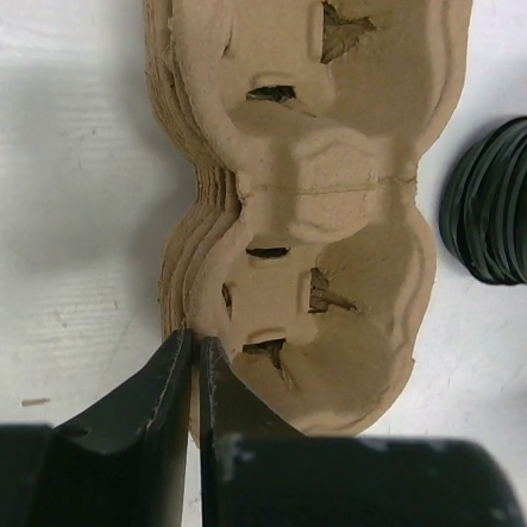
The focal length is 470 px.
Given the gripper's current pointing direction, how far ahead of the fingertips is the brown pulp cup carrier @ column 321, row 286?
0.050 meters

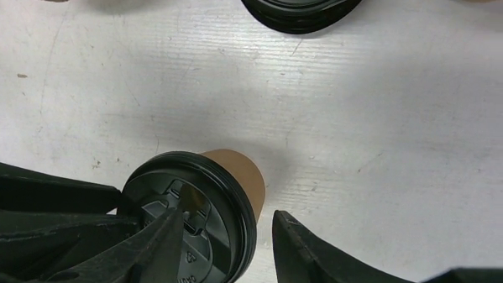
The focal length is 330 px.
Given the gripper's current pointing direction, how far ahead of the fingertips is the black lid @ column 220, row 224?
0.010 meters

